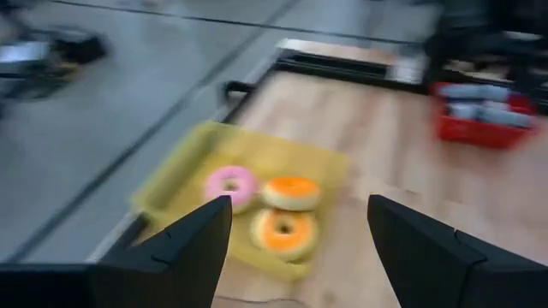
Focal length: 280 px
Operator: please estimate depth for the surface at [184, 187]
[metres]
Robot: 0.457 meters
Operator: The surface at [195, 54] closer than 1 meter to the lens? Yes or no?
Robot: No
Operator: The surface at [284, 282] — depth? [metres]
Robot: 0.351 meters
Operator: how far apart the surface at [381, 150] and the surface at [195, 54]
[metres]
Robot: 2.737 meters
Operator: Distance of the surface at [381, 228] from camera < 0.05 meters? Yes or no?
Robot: No
